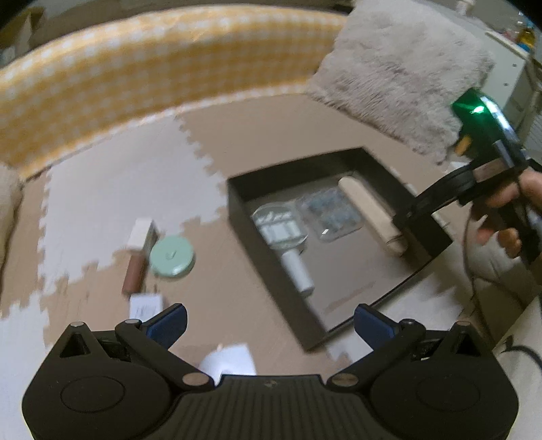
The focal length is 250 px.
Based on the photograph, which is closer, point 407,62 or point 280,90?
point 407,62

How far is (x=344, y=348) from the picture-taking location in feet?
0.758

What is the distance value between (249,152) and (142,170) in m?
0.174

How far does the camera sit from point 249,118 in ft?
1.486

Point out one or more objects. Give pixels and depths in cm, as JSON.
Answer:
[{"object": "small white packet", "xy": [145, 306], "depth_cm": 21.3}, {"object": "white cap", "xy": [141, 234], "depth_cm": 24.8}, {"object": "mint-green round disc", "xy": [172, 257], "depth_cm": 25.6}]

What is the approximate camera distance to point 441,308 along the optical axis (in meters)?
0.262

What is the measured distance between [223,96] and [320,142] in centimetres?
24.3

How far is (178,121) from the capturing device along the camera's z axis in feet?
1.419

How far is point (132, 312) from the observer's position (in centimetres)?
20.8

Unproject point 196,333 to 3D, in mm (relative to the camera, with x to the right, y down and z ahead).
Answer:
(-71, 84, 228)

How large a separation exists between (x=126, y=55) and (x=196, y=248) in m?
0.349

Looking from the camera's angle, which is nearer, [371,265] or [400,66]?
[371,265]

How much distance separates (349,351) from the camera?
0.230 metres

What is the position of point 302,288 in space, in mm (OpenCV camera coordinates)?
(32, 41, 241)

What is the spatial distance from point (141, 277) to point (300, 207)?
0.209 meters

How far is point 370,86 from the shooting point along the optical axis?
42.3cm

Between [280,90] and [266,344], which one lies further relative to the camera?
[280,90]

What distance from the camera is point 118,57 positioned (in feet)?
0.871
